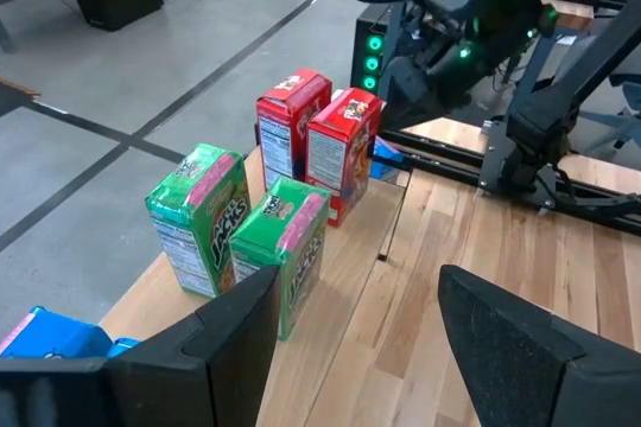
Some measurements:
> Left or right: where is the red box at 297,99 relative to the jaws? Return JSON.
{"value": "left"}
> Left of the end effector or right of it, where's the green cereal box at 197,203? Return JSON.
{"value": "left"}
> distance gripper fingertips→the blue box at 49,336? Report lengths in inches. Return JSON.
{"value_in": 7.0}
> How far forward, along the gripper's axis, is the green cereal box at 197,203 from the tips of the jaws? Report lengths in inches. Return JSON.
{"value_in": 6.2}
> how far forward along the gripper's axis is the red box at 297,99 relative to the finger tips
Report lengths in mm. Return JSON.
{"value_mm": 274}
